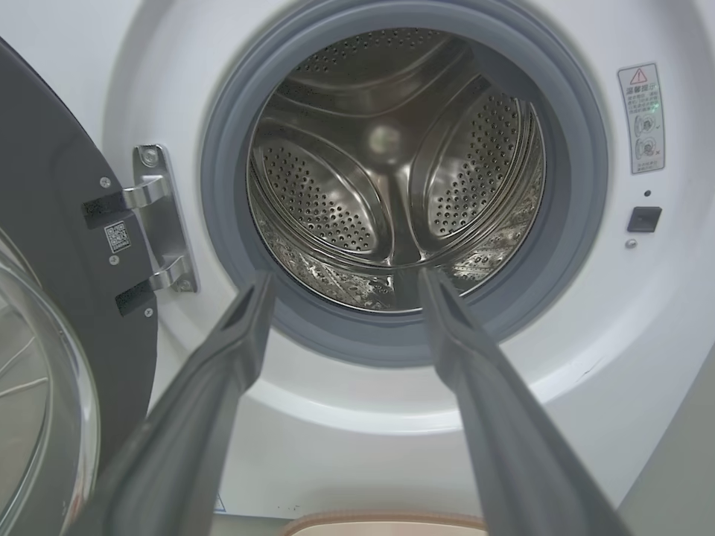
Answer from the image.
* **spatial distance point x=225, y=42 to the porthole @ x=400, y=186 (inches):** 18
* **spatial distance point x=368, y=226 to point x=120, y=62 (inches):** 21
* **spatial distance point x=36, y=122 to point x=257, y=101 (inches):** 6
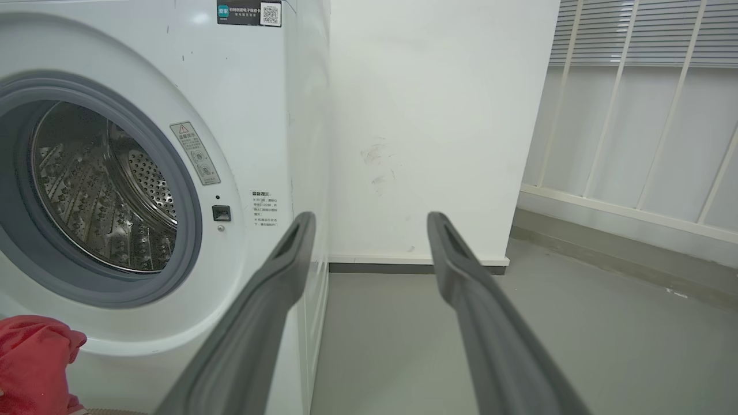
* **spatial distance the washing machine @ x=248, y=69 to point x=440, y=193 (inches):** 32
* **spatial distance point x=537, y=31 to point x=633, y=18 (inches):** 28
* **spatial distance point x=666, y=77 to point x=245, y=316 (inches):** 69
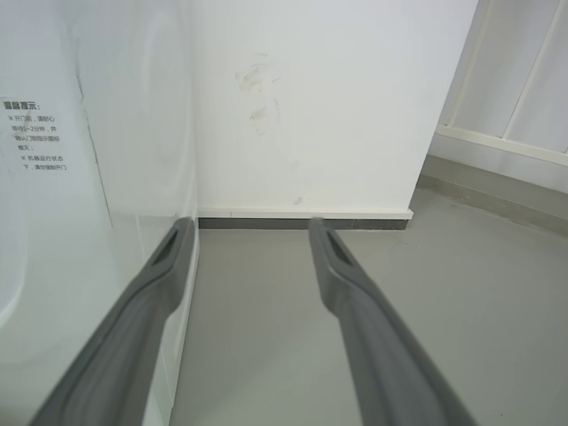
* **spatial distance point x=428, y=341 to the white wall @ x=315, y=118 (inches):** 24
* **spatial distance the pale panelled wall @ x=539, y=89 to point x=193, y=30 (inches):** 52
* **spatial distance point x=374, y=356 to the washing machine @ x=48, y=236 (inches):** 10
